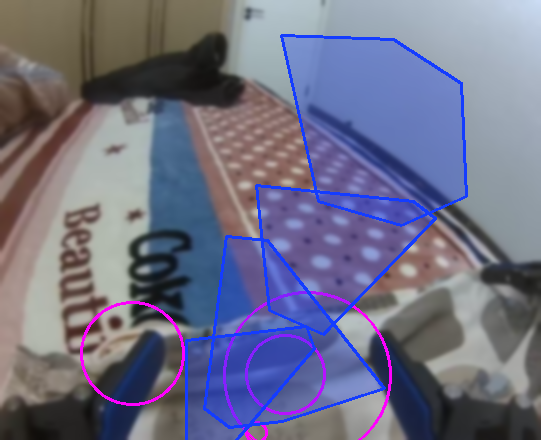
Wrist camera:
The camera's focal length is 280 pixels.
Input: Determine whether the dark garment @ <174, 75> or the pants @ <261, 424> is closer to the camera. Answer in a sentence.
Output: Comparing the dark garment @ <174, 75> with the pants @ <261, 424>, the nearer to the camera is the pants.
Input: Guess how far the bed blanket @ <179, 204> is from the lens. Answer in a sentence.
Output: The z-distance from the camera to the bed blanket @ <179, 204> is 325 mm.
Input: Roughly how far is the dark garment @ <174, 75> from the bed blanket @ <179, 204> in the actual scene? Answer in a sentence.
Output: The direct distance between the dark garment @ <174, 75> and the bed blanket @ <179, 204> works out to 588 mm.
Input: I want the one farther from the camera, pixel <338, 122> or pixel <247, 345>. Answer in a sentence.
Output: Between pixel <338, 122> and pixel <247, 345>, the more distant from the lens is pixel <338, 122>.
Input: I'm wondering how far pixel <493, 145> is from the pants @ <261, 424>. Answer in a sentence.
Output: In the real scene, the pants @ <261, 424> and pixel <493, 145> are separated by 1640 mm, point to point.
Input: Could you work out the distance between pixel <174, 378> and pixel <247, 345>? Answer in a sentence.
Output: From pixel <174, 378> to pixel <247, 345> it is 46 mm.
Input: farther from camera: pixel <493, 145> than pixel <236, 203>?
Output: Yes
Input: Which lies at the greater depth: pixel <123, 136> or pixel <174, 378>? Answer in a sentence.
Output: Of pixel <123, 136> and pixel <174, 378>, the one sitting further away is pixel <123, 136>.
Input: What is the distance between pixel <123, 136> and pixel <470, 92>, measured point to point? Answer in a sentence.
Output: The vector from pixel <123, 136> to pixel <470, 92> has a length of 1662 mm.
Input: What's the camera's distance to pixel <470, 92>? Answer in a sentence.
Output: Seen from the camera, pixel <470, 92> lies at a depth of 1160 mm.
